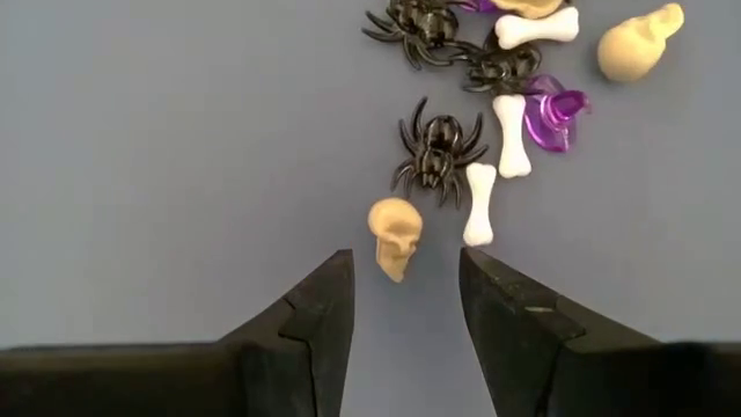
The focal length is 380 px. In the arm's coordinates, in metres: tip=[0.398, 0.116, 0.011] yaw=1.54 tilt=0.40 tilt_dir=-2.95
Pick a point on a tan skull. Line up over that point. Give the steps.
Tan skull: at (394, 235)
Spot straight below the gripper: (406, 273)
Gap right in the image ≈ -0.003 m
Gap up in the image ≈ 0.011 m
Image right, in the arm's axes = (cos(yaw), sin(yaw)) = (cos(1.54), sin(1.54)) = (0.031, 1.000)
Image up, in the arm's axes = (-sin(yaw), cos(yaw)) = (-1.000, 0.031)
Move = gap right * image right + gap up * image up = -0.003 * (0.031, 1.000) + 0.011 * (-1.000, 0.031) = (-0.011, -0.003) m
New position = tip + move = (0.398, 0.116) + (-0.011, -0.003) = (0.387, 0.113) m
Distance to move = sqrt((-0.011)^2 + (-0.003)^2) = 0.011 m
Already lined up (within 0.02 m)? 0.011 < 0.02, so yes
